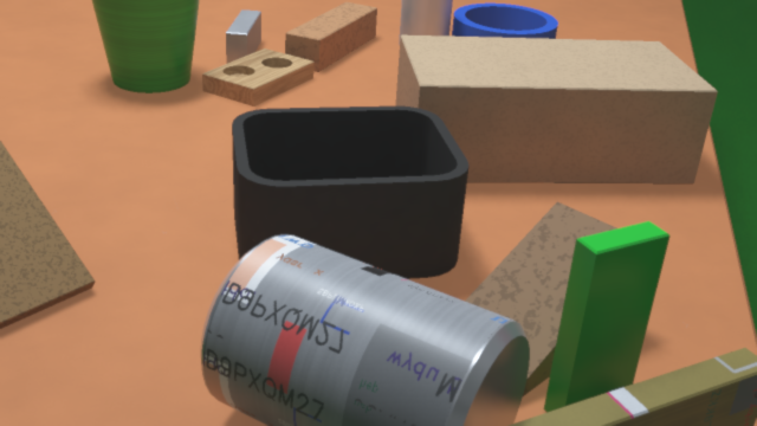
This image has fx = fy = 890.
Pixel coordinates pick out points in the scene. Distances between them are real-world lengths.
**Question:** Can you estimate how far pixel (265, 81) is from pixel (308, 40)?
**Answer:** Approximately 74 millimetres.

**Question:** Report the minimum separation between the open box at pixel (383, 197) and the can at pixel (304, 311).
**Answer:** Approximately 51 millimetres.

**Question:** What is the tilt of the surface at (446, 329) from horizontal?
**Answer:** Approximately 10 deg.

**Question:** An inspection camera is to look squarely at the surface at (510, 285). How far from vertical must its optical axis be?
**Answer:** Approximately 23 deg.

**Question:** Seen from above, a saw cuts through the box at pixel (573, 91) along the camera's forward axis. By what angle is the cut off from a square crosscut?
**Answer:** Approximately 6 deg.

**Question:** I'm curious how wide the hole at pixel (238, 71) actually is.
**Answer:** Approximately 25 millimetres.

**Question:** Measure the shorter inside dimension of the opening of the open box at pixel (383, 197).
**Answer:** Approximately 87 millimetres.

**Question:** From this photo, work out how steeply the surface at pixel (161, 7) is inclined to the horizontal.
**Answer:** Approximately 81 deg.

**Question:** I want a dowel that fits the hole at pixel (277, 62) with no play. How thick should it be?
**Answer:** Approximately 25 millimetres.

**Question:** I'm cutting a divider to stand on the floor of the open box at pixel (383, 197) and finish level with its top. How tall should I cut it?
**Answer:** Approximately 52 millimetres.

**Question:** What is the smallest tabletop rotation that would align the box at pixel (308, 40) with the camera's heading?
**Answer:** Approximately 23 deg.

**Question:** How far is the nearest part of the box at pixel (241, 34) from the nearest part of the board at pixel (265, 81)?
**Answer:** Approximately 9 millimetres.

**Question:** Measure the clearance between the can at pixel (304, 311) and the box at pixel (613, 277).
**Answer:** Approximately 22 millimetres.

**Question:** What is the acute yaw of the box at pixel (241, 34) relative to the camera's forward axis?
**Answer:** Approximately 2 deg.

